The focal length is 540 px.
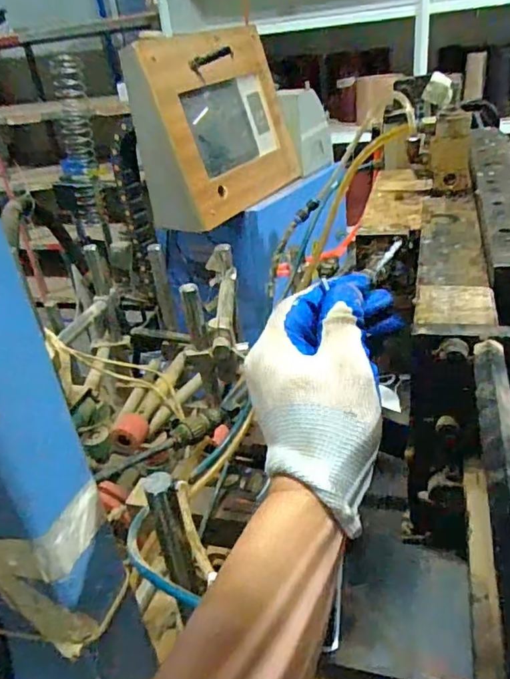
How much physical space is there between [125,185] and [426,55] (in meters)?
1.374

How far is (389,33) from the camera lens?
216.1 cm

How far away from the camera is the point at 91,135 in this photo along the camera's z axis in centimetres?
150.0

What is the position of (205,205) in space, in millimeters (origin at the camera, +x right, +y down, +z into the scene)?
(-102, -276, 1106)

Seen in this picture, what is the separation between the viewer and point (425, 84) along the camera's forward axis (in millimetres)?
709

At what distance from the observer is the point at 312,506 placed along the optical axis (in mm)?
276

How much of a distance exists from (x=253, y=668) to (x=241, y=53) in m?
1.220

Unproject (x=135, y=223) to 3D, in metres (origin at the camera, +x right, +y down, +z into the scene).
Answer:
(-0.348, -0.339, 1.567)

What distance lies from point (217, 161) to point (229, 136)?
3.05 inches

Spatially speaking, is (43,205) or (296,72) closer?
(43,205)

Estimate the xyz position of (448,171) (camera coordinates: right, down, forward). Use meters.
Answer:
(0.180, -0.157, 0.501)

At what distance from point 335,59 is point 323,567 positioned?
2.411 m

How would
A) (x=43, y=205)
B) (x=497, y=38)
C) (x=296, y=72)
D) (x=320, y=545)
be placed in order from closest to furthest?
(x=320, y=545) → (x=43, y=205) → (x=497, y=38) → (x=296, y=72)

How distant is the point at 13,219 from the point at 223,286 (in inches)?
23.91

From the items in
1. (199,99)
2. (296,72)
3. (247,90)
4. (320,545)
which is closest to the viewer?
(320,545)

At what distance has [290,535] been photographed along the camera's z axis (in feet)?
0.887

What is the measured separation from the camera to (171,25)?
2238 millimetres

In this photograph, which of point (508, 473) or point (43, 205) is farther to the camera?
point (43, 205)

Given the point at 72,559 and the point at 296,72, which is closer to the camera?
the point at 72,559

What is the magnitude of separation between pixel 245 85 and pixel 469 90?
147.4 centimetres

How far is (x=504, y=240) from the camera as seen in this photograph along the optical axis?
36.0cm

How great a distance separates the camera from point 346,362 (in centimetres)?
29.6

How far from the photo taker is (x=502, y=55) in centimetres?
214.6
